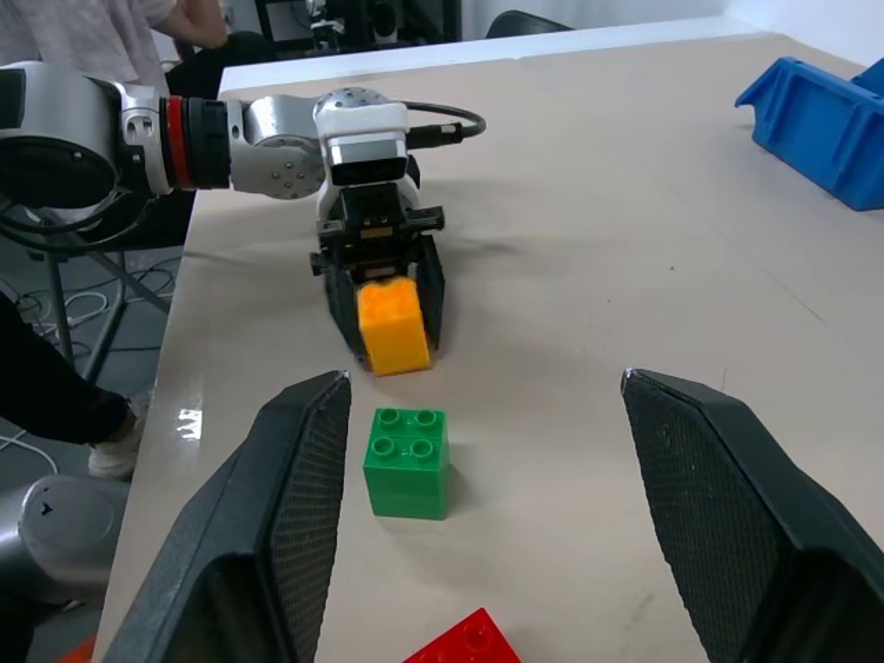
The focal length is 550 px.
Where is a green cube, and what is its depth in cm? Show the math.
Position in the image: (406, 456)
Opposite edges: (404, 516), (408, 410)
Size in pixels = sqrt((408 - 404)^2 + (516 - 410)^2) = 106 px
True size ≈ 4.6 cm
Distance = focal length * true size / size in pixels = 550 * 4.6 / 106 = 23.9 cm
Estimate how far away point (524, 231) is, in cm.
42.1
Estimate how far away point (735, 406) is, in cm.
7.6
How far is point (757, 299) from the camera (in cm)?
35.5
